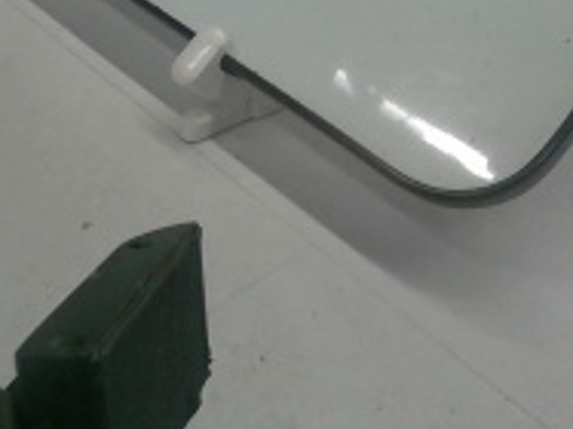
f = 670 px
Input: For this image, determine the depth of pixel x=384, y=396. Answer in centimeters.
Output: 17.1 centimeters.
Input: Give the depth of pixel x=504, y=363 relative to the camera. Answer in centimeters.
Output: 17.9 centimeters.
Input: What's the depth of pixel x=142, y=418 in this frame? Answer in centimeters.
Output: 7.9 centimeters.
Input: What is the depth value of pixel x=295, y=121? Answer in centimeters.
Output: 25.4 centimeters.
Input: What depth would a depth sensor at the camera report for pixel x=559, y=121? Answer in centimeters.
Output: 17.1 centimeters.
Input: What's the camera's distance to pixel x=513, y=90? Answer in centimeters.
Output: 17.8 centimeters.
